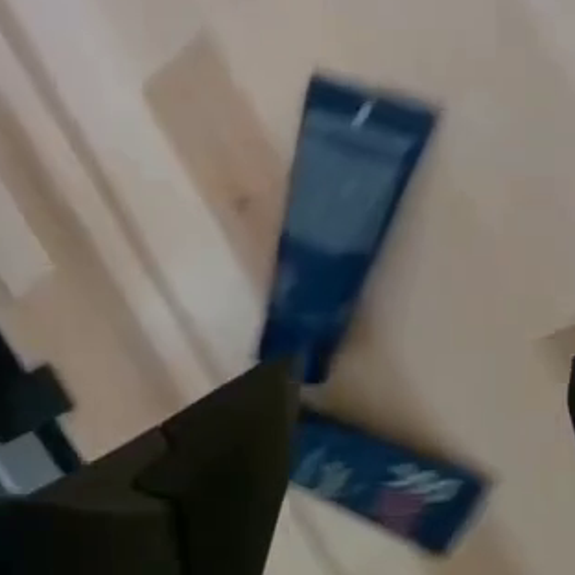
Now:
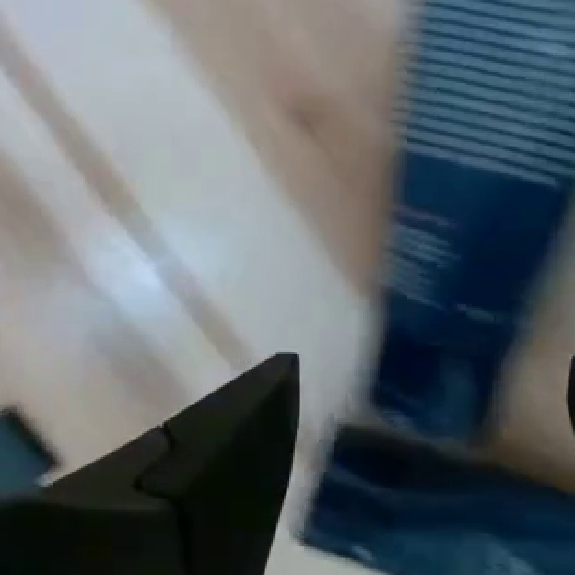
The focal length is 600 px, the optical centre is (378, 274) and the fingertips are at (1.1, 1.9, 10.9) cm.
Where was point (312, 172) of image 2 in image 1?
[241, 234]
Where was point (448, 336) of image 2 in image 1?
[302, 329]
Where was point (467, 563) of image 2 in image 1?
[306, 466]
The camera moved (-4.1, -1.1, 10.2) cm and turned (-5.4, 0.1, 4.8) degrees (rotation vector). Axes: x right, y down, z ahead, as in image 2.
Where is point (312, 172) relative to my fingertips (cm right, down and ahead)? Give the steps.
Match in image 1: (241, 234)
Lens distortion: small
With the camera's turn undone = (241, 234) rotated by (5.4, -0.1, -4.8) degrees = (233, 189)
Disparity in x = 233 - 312 = -79 px
Pixels from centre = 233 - 378 = -145 px
Depth = (focal length · move right - pixels from centre · move ahead) / disparity = (600 · (-4.1) - (-145) · 10.2) / (-79) = (-2460 - (-1479)) / (-79) = -981 / (-79) = 12.4 cm
Right of the camera = (x - centre x) · depth / focal length = (312 - 378) · 12.4 / 600 = -1.4 cm
Down from the camera = (y - centre y) · depth / focal length = (172 - 274) · 12.4 / 600 = -2.1 cm
Offset = (right, down, depth) - fingertips = (-1.4, -2.1, 12.4) - (1.1, 1.9, 10.9) = (-2.5, -4.0, 1.5) cm
Between the fingers? no
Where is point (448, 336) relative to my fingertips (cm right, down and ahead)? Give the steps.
Match in image 1: (302, 329)
Lens distortion: small
With the camera's turn undone = (302, 329) rotated by (5.4, -0.1, -4.8) degrees = (304, 279)
Disparity in x = 304 - 448 = -144 px
Pixels from centre = 304 - 378 = -74 px
Depth = (focal length · move right - pixels from centre · move ahead) / disparity = (600 · (-4.1) - (-74) · 10.2) / (-144) = (-2460 - (-754.8)) / (-144) = -1705.2 / (-144) = 11.8 cm
Right of the camera = (x - centre x) · depth / focal length = (448 - 378) · 11.8 / 600 = 1.4 cm
Down from the camera = (y - centre y) · depth / focal length = (336 - 274) · 11.8 / 600 = 1.2 cm
Offset = (right, down, depth) - fingertips = (1.4, 1.2, 11.8) - (1.1, 1.9, 10.9) = (0.3, -0.7, 0.9) cm
Between the fingers? maybe
